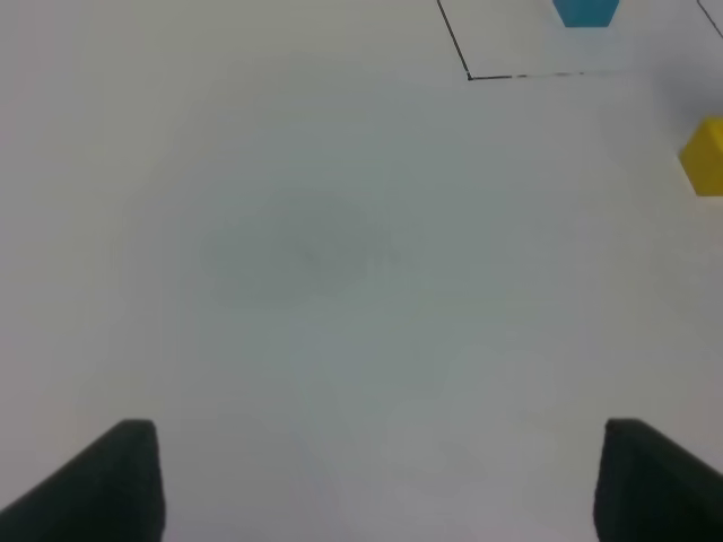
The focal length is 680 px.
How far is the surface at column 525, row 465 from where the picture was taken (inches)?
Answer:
14.2 inches.
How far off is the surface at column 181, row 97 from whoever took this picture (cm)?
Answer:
It's roughly 48.9 centimetres from the lens.
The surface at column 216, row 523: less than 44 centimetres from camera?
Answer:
Yes
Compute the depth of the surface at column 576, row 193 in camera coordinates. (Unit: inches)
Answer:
It's roughly 18.5 inches from the lens.
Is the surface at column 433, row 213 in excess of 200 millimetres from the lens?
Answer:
Yes
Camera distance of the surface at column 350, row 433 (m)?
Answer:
That's 0.361 metres.
